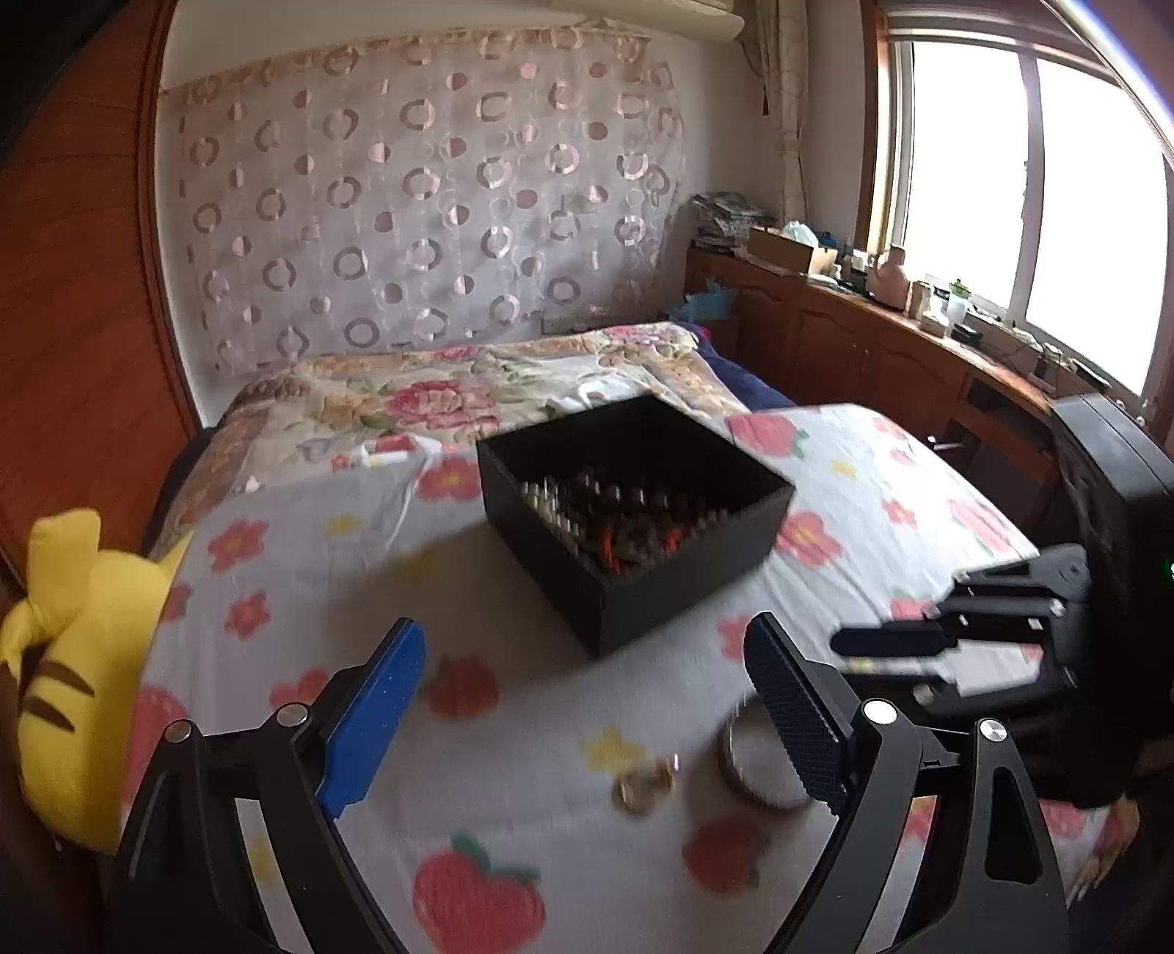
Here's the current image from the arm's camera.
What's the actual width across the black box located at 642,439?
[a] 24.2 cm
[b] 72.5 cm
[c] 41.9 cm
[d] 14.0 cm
[d] 14.0 cm
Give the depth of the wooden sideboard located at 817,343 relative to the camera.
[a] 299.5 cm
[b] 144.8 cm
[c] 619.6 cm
[b] 144.8 cm
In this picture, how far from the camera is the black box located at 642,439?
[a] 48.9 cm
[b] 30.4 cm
[b] 30.4 cm
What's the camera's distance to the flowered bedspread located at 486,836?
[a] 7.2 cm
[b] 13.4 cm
[b] 13.4 cm
